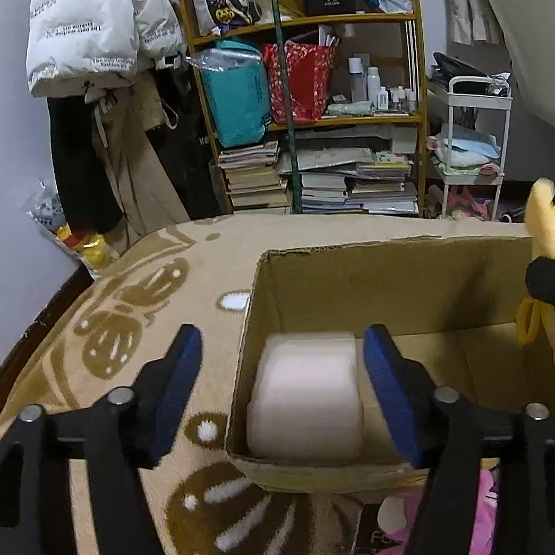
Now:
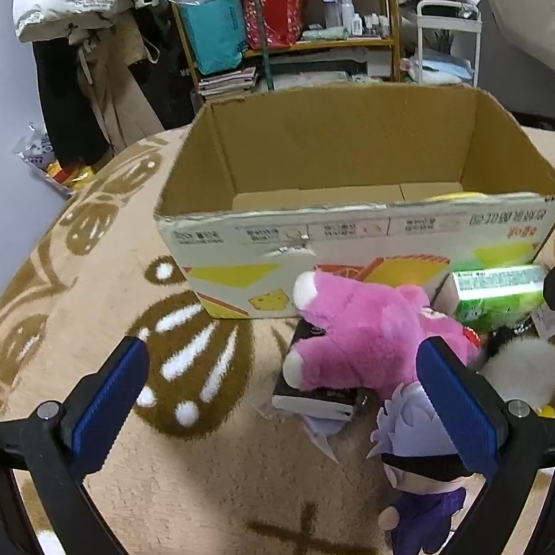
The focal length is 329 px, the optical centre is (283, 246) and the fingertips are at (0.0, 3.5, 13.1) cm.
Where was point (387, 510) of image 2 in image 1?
out of view
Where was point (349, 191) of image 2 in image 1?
[405, 346]
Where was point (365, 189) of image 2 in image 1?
[422, 341]
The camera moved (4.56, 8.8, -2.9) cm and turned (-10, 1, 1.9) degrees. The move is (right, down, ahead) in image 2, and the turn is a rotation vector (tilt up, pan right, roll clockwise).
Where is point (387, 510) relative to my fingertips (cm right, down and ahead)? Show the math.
Match in image 1: out of view, so can't triangulate
Depth ~ 12.1 cm
Right of the camera ~ 5.4 cm
Down from the camera ~ 13.5 cm
Offset = (right, down, depth) - fingertips = (5.4, 13.5, 12.1) - (0.0, 3.5, 13.1) = (5.4, 10.0, -1.0) cm
Between the fingers? no
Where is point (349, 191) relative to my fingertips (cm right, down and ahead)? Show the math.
Match in image 1: (405, 346)
Lens distortion: too large to triangulate
Depth ~ 31.7 cm
Right of the camera ~ 6.5 cm
Down from the camera ~ -5.4 cm
Offset = (right, down, depth) - fingertips = (6.5, -5.4, 31.7) - (0.0, 3.5, 13.1) = (6.5, -8.9, 18.6) cm
Between the fingers? no
